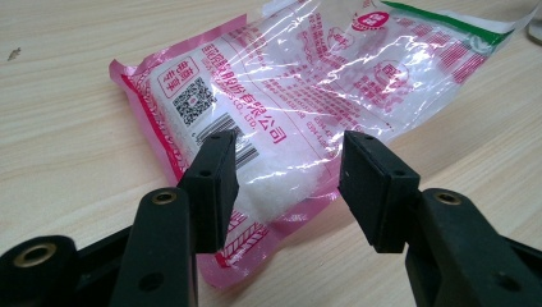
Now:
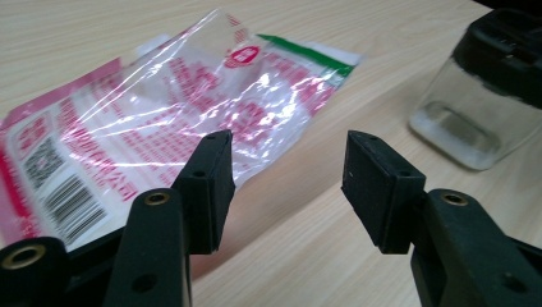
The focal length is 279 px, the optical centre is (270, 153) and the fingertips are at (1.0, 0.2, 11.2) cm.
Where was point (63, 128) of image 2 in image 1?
[213, 69]
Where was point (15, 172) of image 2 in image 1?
[163, 109]
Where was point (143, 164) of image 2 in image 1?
[292, 110]
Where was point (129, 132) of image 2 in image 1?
[270, 81]
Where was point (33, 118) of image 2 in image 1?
[175, 62]
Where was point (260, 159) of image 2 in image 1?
[401, 120]
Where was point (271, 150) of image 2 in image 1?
[412, 113]
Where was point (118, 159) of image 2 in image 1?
[266, 103]
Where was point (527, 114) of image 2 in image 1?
out of view
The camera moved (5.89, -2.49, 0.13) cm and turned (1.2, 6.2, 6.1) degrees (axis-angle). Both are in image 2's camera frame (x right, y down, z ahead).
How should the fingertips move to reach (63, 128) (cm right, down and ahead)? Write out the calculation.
Match in image 1: (213, 69)
Lens distortion: small
Corrected for the turn = (213, 69) rotated by (-1.2, -6.2, -6.1) degrees = (173, 81)
Parallax in x = 173 - 63 = 110 px
Pixels from centre = 173 - 270 = -97 px
Depth = (focal length * move right - pixels from centre * move ahead) / parallax = (279 * 5.89 - (-97) * 0.13) / 110 = (1643.31 - (-12.61)) / 110 = 1655.92 / 110 = 15.1 cm
Right of the camera: about -11.4 cm
Down from the camera: about -1.4 cm
Offset = (right, down, depth) - fingertips = (-11.4, -1.4, 15.1) - (1.0, 0.2, 11.2) = (-12.4, -1.6, 3.9) cm
Would the fingertips close on that exact spot? no
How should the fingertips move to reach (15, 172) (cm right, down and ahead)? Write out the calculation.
Match in image 1: (163, 109)
Lens distortion: small
Corrected for the turn = (163, 109) rotated by (-1.2, -6.2, -6.1) degrees = (123, 127)
Parallax in x = 123 - 15 = 108 px
Pixels from centre = 123 - 270 = -147 px
Depth = (focal length * move right - pixels from centre * move ahead) / parallax = (279 * 5.89 - (-147) * 0.13) / 108 = (1643.31 - (-19.11)) / 108 = 1662.42 / 108 = 15.4 cm
Right of the camera: about -14.3 cm
Down from the camera: about 1.0 cm
Offset = (right, down, depth) - fingertips = (-14.3, 1.0, 15.4) - (1.0, 0.2, 11.2) = (-15.3, 0.8, 4.2) cm
Would the fingertips close on that exact spot? no
